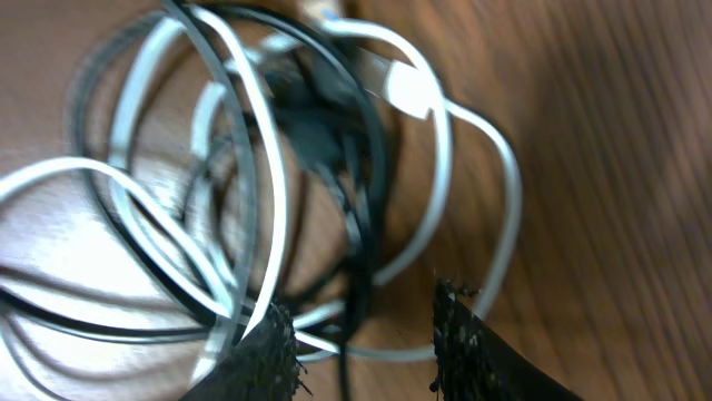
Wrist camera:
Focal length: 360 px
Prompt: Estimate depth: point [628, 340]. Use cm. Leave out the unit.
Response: 13.9

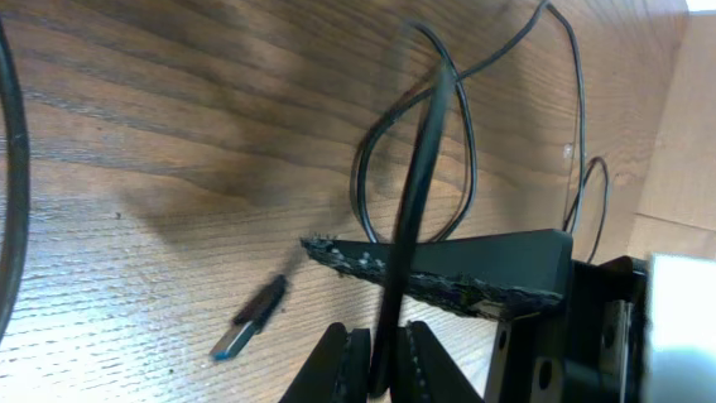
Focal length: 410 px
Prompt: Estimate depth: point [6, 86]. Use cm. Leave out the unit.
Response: 11.7

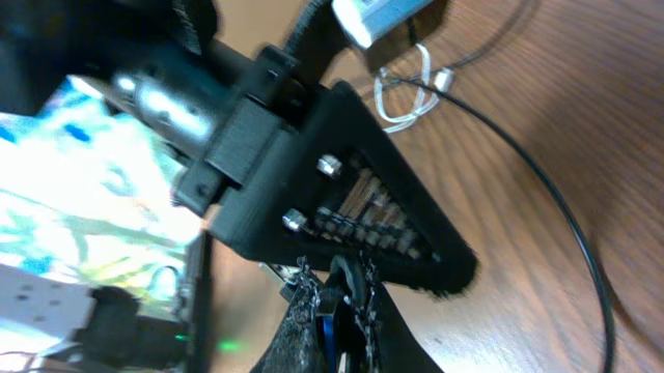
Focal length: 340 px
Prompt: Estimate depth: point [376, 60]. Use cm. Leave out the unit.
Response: 14.7

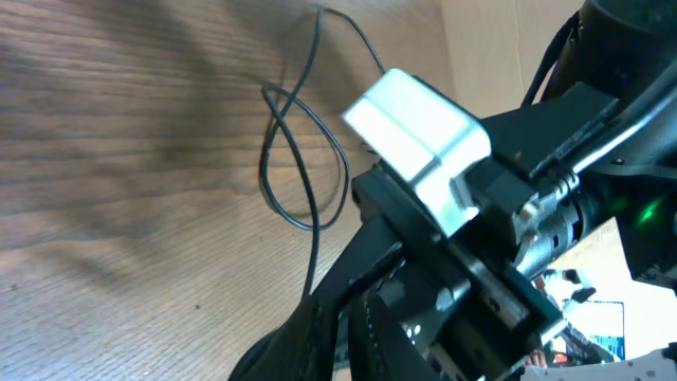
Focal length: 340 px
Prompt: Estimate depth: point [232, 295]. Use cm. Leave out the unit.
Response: 24.4

